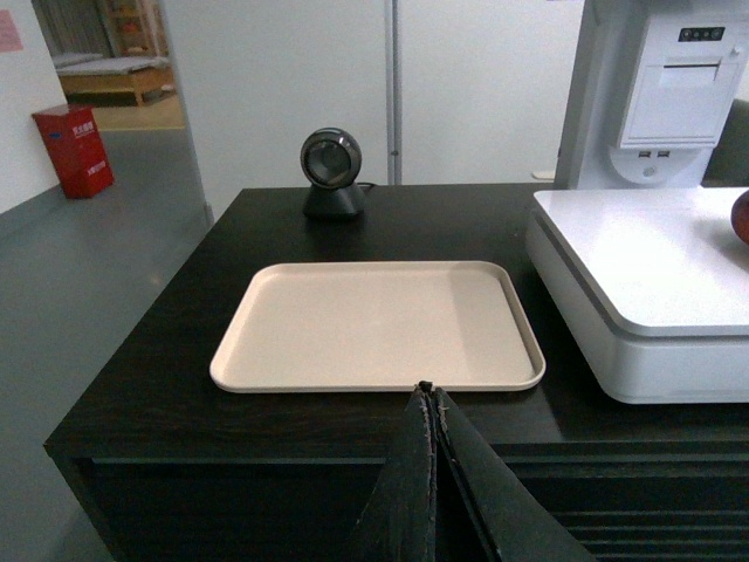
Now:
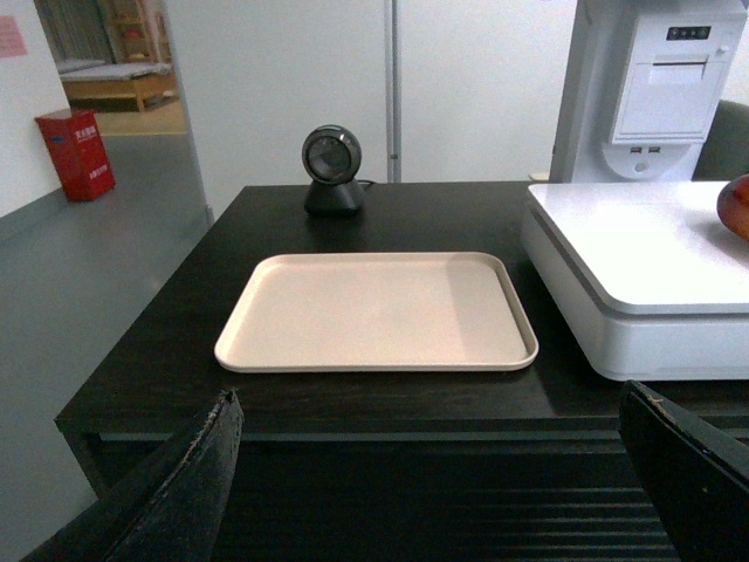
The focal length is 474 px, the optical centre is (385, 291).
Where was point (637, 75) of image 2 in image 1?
[647, 78]
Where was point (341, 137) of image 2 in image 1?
[340, 140]
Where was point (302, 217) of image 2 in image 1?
[301, 222]
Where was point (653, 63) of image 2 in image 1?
[664, 66]
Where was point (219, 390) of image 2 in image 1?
[214, 412]
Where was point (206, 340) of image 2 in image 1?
[202, 356]
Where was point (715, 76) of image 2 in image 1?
[728, 79]
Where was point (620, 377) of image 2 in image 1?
[632, 400]
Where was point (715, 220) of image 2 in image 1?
[729, 231]
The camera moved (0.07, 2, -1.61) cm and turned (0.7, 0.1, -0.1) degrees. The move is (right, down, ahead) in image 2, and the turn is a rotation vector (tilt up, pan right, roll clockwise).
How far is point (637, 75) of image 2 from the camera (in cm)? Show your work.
In image 1: (647, 78)
Lens distortion: small
With the camera's turn undone = (647, 78) rotated by (-0.7, -0.1, 0.1) degrees = (645, 86)
Parallax in y = 86 - 75 = 11 px
Pixels from centre = 86 - 291 = -205 px
Depth = (focal length * move down - pixels from centre * move ahead) / parallax = (474 * 2 - (-205) * (-1.61)) / 11 = (948 - 330.05) / 11 = 617.95 / 11 = 56.2 cm
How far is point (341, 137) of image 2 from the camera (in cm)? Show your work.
In image 1: (340, 140)
Lens distortion: small
With the camera's turn undone = (340, 140) rotated by (-0.7, -0.1, 0.1) degrees = (340, 146)
Parallax in y = 146 - 137 = 9 px, too small to triangulate
Estimated depth ≈ 70.8 cm
